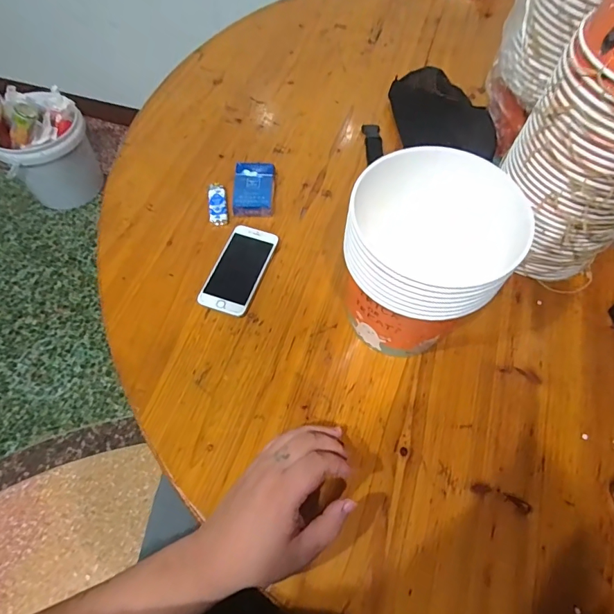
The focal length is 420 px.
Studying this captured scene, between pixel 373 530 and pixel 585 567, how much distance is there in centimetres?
21.0

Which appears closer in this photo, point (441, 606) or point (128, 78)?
point (441, 606)

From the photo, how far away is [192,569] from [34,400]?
112.1cm

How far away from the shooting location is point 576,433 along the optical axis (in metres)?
0.477

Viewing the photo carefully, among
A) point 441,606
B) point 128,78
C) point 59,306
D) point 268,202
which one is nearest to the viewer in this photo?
point 441,606

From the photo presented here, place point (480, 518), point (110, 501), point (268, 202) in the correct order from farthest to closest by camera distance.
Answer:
point (110, 501) → point (268, 202) → point (480, 518)

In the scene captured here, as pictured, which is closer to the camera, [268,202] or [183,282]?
[183,282]

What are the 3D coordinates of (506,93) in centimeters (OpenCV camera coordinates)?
(27.1, -29.0, 57.1)

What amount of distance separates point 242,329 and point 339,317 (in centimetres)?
12.5

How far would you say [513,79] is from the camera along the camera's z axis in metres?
0.546

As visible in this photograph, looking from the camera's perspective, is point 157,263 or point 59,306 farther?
point 59,306

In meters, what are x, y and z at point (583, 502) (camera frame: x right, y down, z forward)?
(0.291, 0.205, 0.444)

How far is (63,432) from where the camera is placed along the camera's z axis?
3.937ft

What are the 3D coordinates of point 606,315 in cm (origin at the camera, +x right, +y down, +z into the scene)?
(39.3, 1.1, 55.3)

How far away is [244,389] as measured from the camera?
490mm

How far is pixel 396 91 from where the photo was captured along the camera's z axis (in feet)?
2.341

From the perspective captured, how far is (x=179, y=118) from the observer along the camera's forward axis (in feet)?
2.273

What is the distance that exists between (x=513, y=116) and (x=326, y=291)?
0.357m

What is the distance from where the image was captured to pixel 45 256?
1468 millimetres

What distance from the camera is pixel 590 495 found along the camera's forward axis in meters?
0.447

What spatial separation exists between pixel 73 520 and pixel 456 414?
1067 millimetres

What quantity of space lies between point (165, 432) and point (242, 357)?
11.8 cm

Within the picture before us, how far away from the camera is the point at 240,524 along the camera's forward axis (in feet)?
1.179
